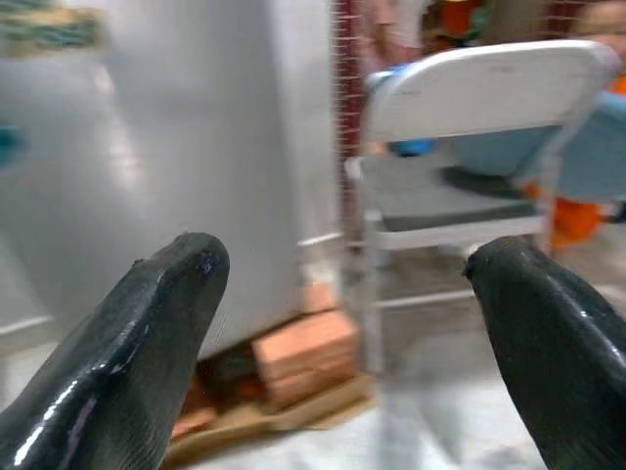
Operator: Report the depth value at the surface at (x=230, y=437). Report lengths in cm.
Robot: That's 85.8 cm.
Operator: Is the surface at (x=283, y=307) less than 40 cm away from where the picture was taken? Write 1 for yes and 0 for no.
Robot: 0
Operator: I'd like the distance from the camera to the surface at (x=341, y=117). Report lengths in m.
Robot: 1.140 m or so.
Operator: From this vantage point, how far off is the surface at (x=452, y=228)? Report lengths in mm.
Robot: The camera is 829 mm from the surface at (x=452, y=228).
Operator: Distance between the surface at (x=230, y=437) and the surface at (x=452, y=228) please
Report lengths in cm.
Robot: About 65.4 cm apart.
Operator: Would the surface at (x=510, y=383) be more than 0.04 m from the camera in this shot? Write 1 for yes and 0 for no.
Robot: 1
